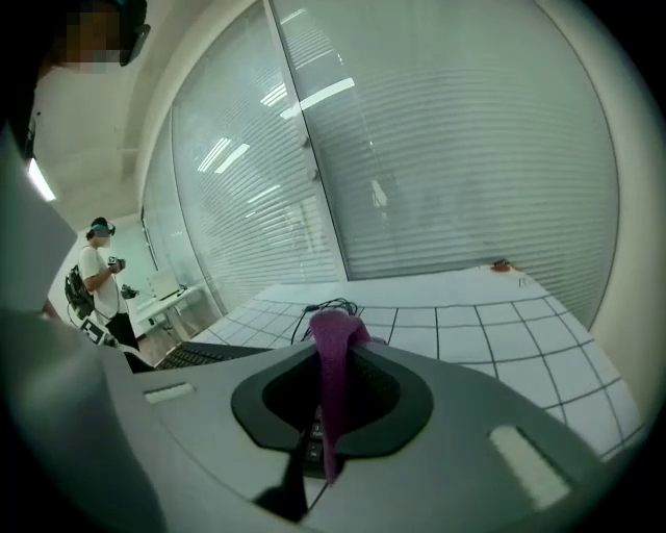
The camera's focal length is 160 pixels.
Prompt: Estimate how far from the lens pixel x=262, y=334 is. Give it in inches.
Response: 12.3

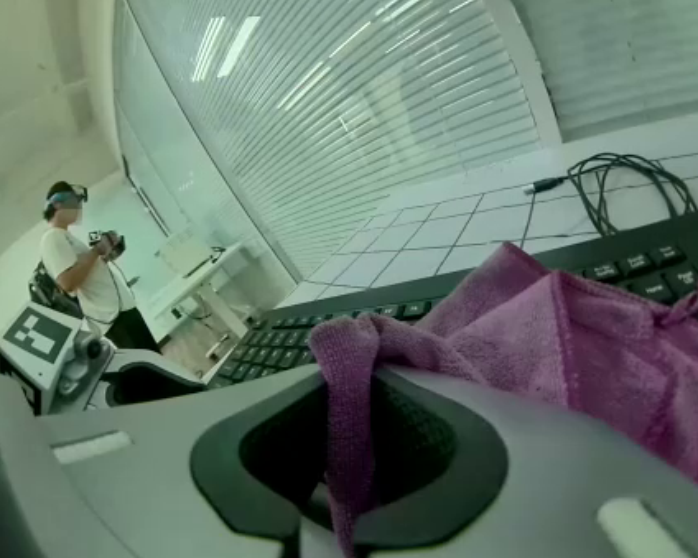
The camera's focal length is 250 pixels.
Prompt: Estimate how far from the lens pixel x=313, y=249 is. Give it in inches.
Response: 38.4

